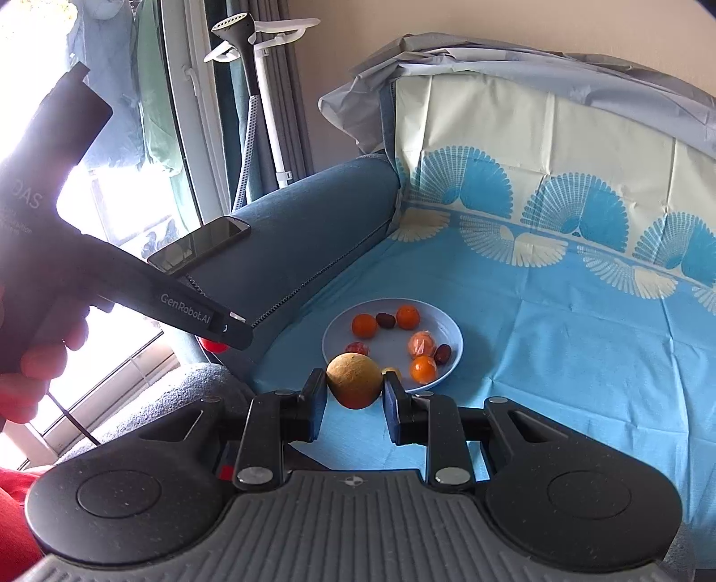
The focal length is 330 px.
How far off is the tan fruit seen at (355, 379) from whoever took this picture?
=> 127 millimetres
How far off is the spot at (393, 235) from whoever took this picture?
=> 801 millimetres
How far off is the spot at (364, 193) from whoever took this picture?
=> 726 millimetres
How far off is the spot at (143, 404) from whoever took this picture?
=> 324 millimetres
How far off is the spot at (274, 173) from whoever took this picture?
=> 1088 millimetres
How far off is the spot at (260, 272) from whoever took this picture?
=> 495 millimetres
